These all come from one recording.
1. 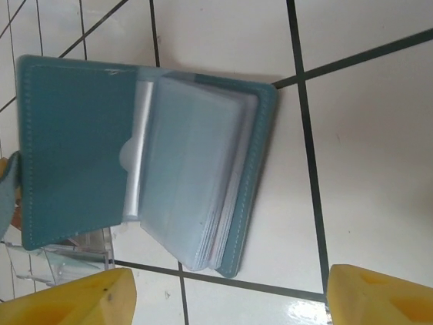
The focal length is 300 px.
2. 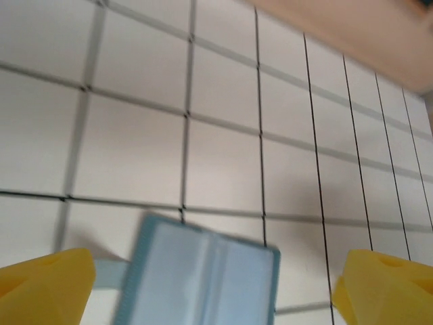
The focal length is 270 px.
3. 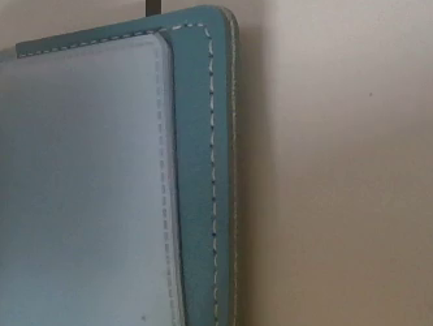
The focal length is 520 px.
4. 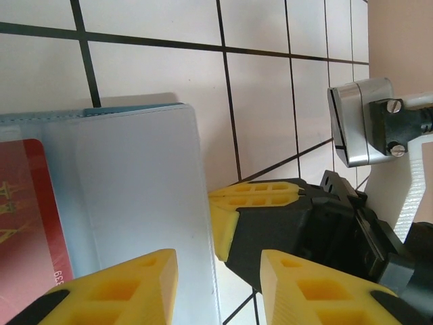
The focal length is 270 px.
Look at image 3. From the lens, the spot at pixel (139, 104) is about 9.3cm away.
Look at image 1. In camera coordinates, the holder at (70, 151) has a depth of 16.1cm.
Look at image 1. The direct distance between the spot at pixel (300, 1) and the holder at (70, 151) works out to 13.5cm.
